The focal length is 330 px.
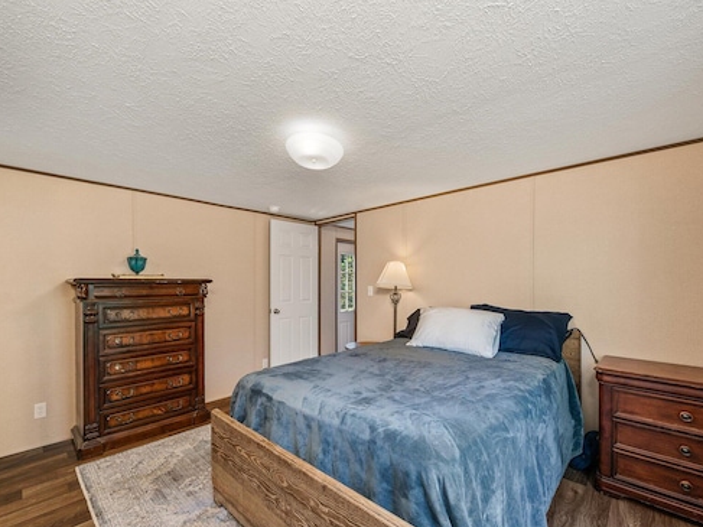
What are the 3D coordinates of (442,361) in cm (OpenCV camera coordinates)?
(60, 65, 215)

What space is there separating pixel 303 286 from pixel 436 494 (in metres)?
3.68

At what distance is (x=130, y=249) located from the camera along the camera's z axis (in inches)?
126

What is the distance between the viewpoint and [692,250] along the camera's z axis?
213cm

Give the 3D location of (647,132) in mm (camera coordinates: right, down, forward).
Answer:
(1796, -790, 2052)

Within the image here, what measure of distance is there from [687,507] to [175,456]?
10.5 feet

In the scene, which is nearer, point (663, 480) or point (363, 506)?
point (363, 506)

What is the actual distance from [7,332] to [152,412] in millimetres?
1236

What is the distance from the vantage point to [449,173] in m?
2.83

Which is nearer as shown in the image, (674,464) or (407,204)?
(674,464)

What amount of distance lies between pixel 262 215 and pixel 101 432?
2.68m

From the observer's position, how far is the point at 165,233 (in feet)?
11.3

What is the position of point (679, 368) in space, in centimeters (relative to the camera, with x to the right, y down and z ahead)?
(203, 66, 203)

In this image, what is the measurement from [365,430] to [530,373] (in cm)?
116

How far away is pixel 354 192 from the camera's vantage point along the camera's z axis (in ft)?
11.0

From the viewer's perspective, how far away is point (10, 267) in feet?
8.61

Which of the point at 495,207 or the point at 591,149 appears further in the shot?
the point at 495,207

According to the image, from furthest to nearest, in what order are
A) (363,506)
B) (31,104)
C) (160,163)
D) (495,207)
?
(495,207), (160,163), (31,104), (363,506)

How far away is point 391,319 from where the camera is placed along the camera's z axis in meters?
3.88

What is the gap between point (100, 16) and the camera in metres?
1.17

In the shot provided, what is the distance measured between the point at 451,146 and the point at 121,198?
296 centimetres

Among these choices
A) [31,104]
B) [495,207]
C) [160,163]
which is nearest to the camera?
[31,104]

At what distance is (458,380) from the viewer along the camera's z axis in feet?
5.76
